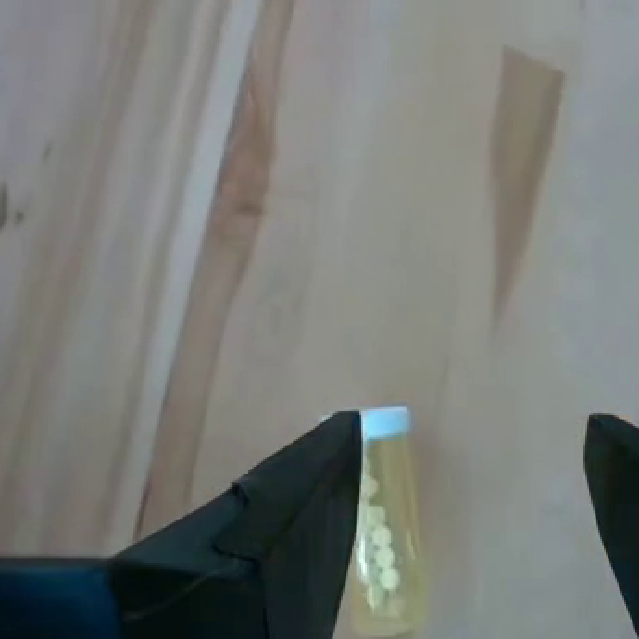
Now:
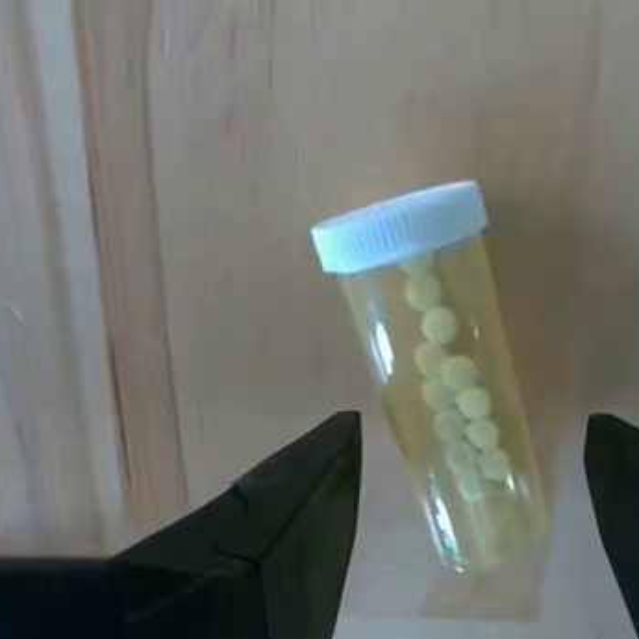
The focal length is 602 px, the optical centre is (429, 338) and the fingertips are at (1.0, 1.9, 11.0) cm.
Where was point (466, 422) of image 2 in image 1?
[376, 549]
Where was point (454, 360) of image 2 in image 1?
[373, 508]
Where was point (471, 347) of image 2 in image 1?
[385, 501]
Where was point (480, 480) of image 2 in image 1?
[380, 587]
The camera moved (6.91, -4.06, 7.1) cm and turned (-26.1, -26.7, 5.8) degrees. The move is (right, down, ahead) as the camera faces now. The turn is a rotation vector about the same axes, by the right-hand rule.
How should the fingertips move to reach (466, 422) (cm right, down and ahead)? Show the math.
Same point in image 1: (376, 549)
Lens distortion: small
Without the rotation = (376, 549) rotated by (26.1, 26.7, -5.8) degrees = (677, 256)
Parallax in x = 677 - 466 = 211 px
Pixels from centre = 677 - 429 = 248 px
Depth = (focal length * move right - pixels from centre * move ahead) / parallax = (602 * 6.91 - 248 * 7.1) / 211 = (4159.82 - 1760.8) / 211 = 2399.02 / 211 = 11.4 cm
Right of the camera = (x - centre x) * depth / focal length = (466 - 429) * 11.4 / 602 = 0.7 cm
Down from the camera = (y - centre y) * depth / focal length = (422 - 338) * 11.4 / 602 = 1.6 cm
From the fingertips = (right, down, depth) - fingertips = (0.7, 1.6, 11.4) - (1.0, 1.9, 11.0) = (-0.3, -0.3, 0.4) cm
Is that point where the fingertips would close? maybe
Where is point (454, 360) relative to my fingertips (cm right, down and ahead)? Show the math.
Same point in image 1: (373, 508)
Lens distortion: small
Without the rotation = (373, 508) rotated by (26.1, 26.7, -5.8) degrees = (672, 215)
Parallax in x = 672 - 454 = 218 px
Pixels from centre = 672 - 429 = 243 px
Depth = (focal length * move right - pixels from centre * move ahead) / parallax = (602 * 6.91 - 243 * 7.1) / 218 = (4159.82 - 1725.3) / 218 = 2434.52 / 218 = 11.2 cm
Right of the camera = (x - centre x) * depth / focal length = (454 - 429) * 11.2 / 602 = 0.5 cm
Down from the camera = (y - centre y) * depth / focal length = (360 - 338) * 11.2 / 602 = 0.4 cm
From the fingertips = (right, down, depth) - fingertips = (0.5, 0.4, 11.2) - (1.0, 1.9, 11.0) = (-0.5, -1.5, 0.2) cm
Is that point where the fingertips would close? maybe
